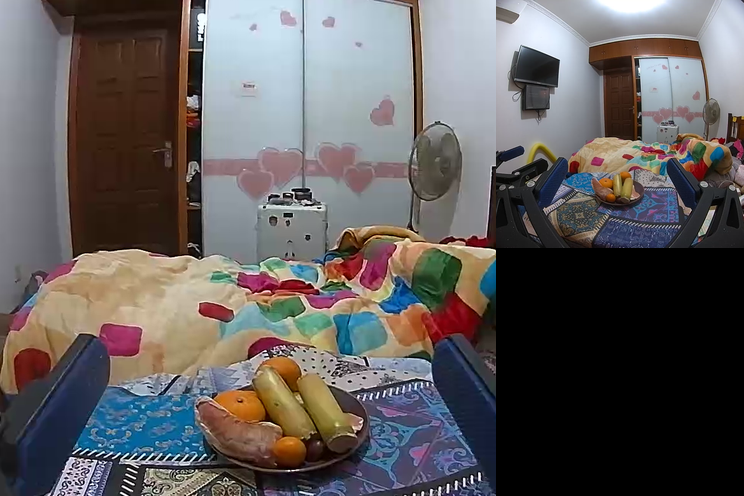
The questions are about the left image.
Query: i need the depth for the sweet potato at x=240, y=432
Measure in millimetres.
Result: ~379 mm.
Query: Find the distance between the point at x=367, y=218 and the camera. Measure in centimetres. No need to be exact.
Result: ~241 cm.
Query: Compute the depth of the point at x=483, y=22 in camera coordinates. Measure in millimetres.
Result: ~1533 mm.
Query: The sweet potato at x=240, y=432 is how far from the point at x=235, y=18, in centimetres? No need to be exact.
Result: ~235 cm.
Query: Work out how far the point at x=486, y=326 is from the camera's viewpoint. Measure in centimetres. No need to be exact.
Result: ~75 cm.
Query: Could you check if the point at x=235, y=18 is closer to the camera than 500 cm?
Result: Yes.
